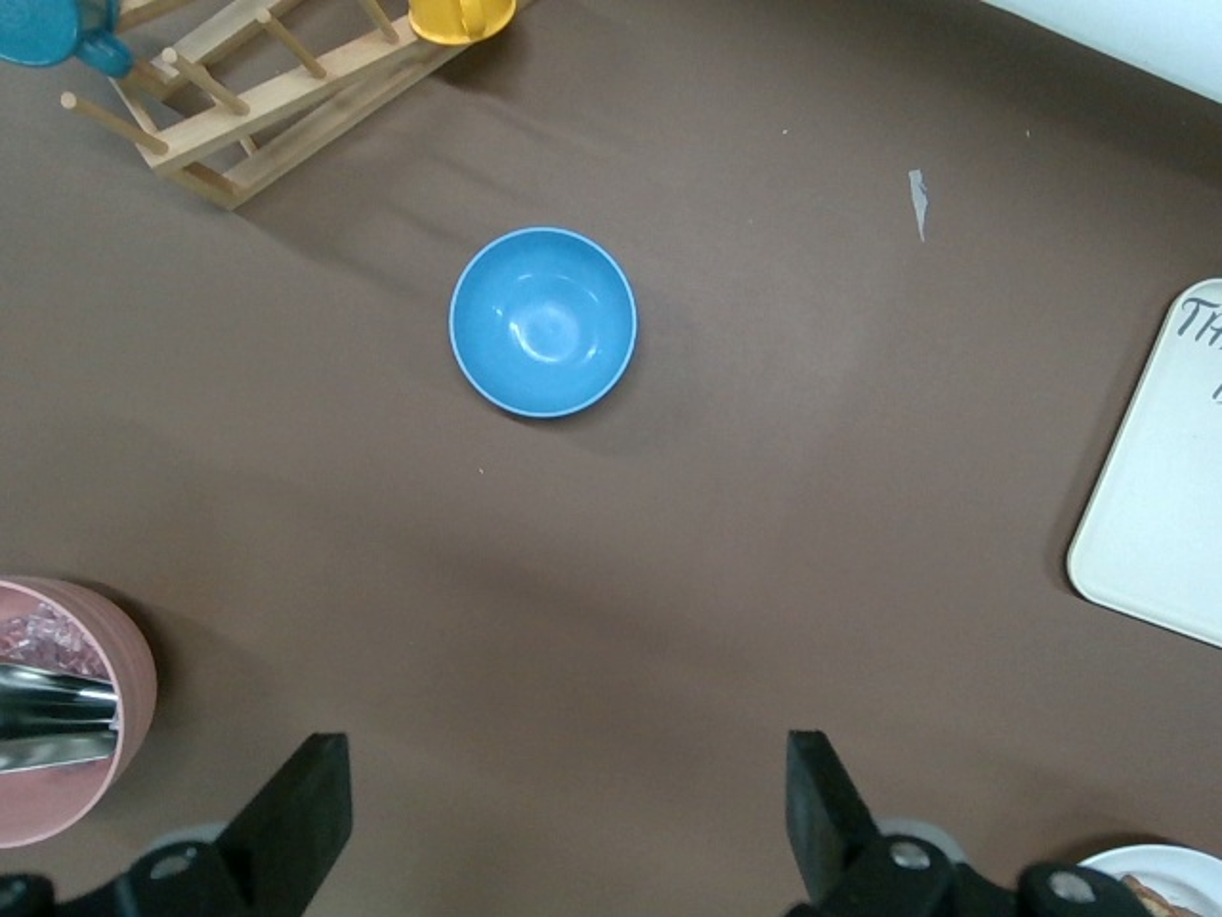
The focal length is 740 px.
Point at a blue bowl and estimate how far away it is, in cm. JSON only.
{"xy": [541, 306], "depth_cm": 56.2}
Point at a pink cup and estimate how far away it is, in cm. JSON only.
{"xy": [44, 801], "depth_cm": 55.3}
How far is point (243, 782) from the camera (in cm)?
61.6
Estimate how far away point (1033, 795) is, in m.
0.600
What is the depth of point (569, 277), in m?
0.554
